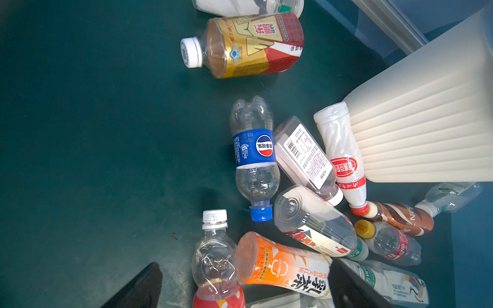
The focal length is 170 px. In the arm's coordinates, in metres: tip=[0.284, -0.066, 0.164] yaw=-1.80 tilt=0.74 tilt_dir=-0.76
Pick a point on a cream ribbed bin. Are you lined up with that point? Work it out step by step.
Cream ribbed bin: pixel (426, 127)
Where the gripper would land, going straight down: (193, 226)
Gap right in the image ≈ 0.306 m
Gap up in the image ≈ 0.129 m
Image right, in the arm's axes = (cos(yaw), sin(yaw)) = (cos(-1.80), sin(-1.80)) = (-0.227, -0.974)
Image up, in the arm's axes = (-sin(yaw), cos(yaw)) = (0.974, -0.227)
Move = gap right · image right + gap up · image up = 0.306 · (-0.227, -0.974) + 0.129 · (0.974, -0.227) = (0.056, -0.327) m
Target = tip + move = (0.284, -0.066) + (0.056, -0.327) = (0.340, -0.393) m
Distance to move = √(0.056² + (-0.327)²) = 0.332 m
Lined up (within 0.02 m)? 0.332 ≥ 0.02, so no
